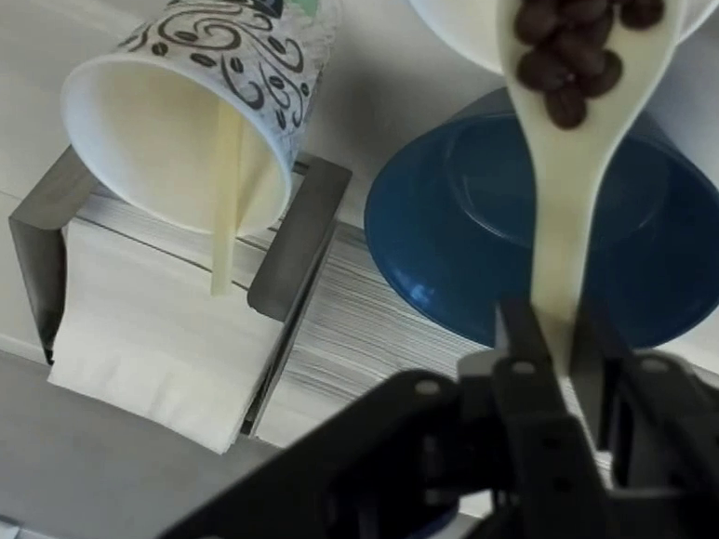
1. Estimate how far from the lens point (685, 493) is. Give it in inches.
3.6 in
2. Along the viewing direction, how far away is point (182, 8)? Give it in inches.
10.2 in
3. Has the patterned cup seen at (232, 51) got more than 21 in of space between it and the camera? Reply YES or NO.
NO
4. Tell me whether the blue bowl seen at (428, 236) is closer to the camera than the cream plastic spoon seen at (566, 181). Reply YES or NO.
NO
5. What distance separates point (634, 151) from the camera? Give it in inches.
13.0 in
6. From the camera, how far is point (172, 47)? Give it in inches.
9.4 in
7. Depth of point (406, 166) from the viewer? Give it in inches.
12.2 in
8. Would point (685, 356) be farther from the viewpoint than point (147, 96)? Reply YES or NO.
YES
